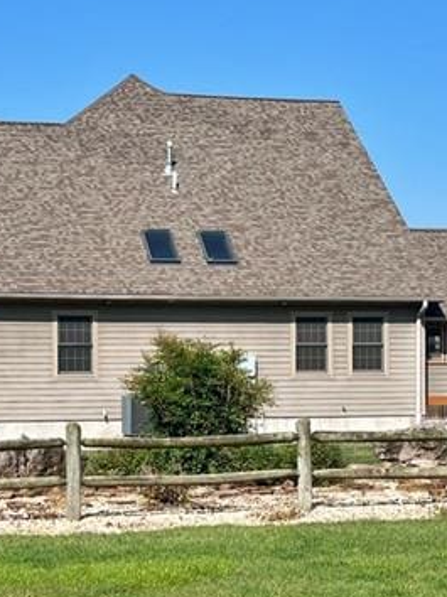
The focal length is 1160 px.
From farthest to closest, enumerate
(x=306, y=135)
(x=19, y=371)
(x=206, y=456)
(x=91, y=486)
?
1. (x=306, y=135)
2. (x=19, y=371)
3. (x=206, y=456)
4. (x=91, y=486)

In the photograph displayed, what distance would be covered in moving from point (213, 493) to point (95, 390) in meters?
11.2

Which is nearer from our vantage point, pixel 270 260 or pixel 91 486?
pixel 91 486

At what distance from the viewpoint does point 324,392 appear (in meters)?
27.6

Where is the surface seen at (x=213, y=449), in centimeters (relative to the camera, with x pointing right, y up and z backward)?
(-13, -200, -1530)

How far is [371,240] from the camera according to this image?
28.8 meters

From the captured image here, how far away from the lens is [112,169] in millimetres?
28914

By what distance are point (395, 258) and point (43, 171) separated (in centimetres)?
883

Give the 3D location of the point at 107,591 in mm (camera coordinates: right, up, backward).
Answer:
(-880, -2210, -8663)

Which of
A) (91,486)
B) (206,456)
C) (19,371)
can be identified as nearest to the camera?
(91,486)

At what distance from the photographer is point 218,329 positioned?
26.9 meters

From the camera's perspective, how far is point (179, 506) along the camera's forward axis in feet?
46.2

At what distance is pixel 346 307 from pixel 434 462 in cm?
999

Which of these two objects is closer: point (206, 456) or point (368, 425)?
point (206, 456)

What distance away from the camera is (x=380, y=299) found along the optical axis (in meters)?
27.4

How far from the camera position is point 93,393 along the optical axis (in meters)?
26.2

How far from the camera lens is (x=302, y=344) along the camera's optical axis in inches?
1089

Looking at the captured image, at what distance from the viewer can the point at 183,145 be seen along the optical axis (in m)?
30.1

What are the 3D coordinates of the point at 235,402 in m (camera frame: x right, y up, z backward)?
(0.17, -1.45, -16.24)

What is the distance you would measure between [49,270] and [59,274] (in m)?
0.24

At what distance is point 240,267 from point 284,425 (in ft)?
12.6

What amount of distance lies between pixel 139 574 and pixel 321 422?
18717 millimetres

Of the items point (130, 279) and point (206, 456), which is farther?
point (130, 279)
